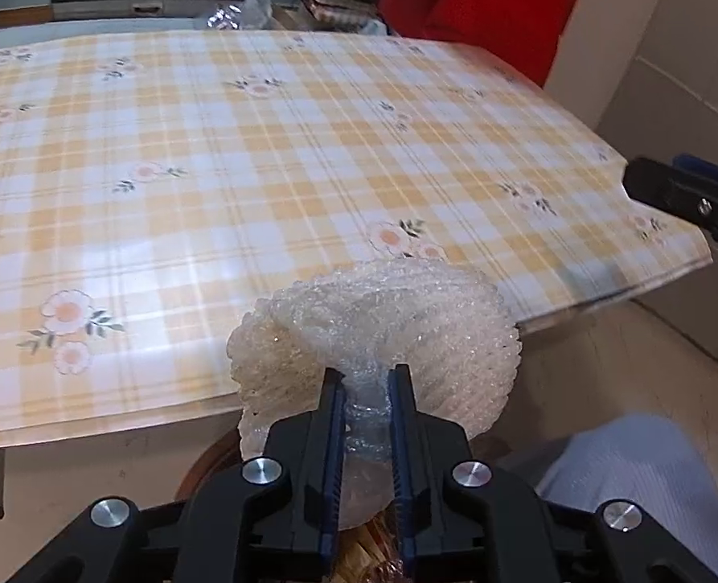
### What distance separates point (193, 18) from point (172, 288), in centimetres?
203.2

### What's nearer the camera in this picture, point (381, 358) or point (172, 288)?
point (381, 358)

### What's the 3D distance point (188, 284) to point (86, 104), in centimetres?
29.5

### Is point (86, 104) nearer the camera than point (640, 368) is? Reply YES or NO.
YES

### Distance of point (188, 284) from the lens, in centimetres?
34.3

### What is the depth value of point (193, 18), in centimetres?
186.3

### Estimate the real-world distance between point (381, 358) and point (330, 37). I need it in centimetres.
72.9

